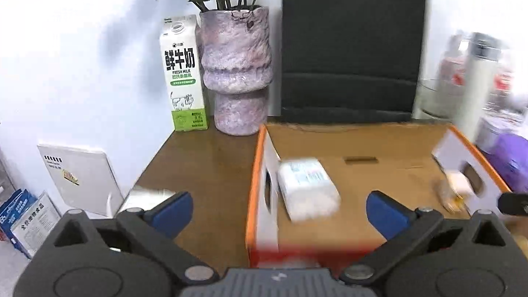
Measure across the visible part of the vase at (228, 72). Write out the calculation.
Real size ≈ 12.7 cm
Edges: (203, 74), (272, 69)
Size in pixels = √((272 - 203)² + (74 - 69)²) = 69 px
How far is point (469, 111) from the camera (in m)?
0.443
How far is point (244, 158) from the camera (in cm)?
46.6
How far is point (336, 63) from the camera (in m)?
0.453
